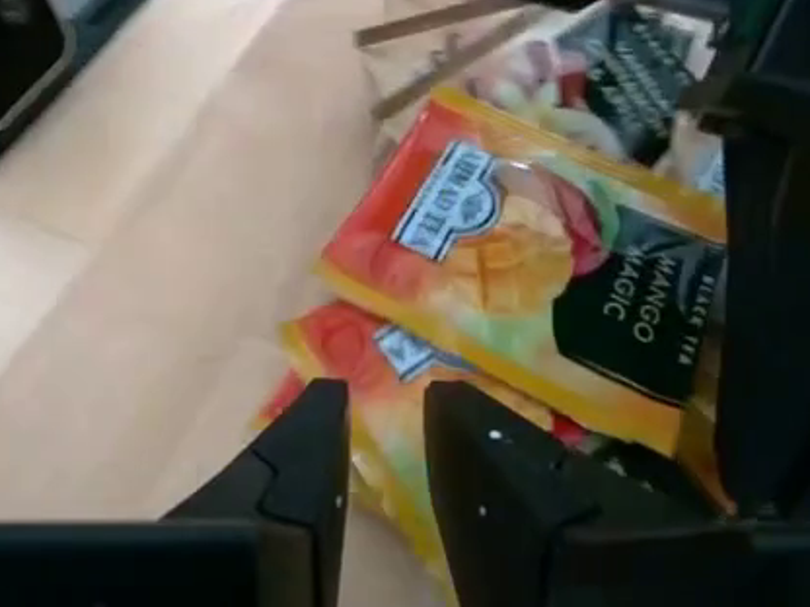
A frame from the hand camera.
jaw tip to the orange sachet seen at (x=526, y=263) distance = 4.5 cm
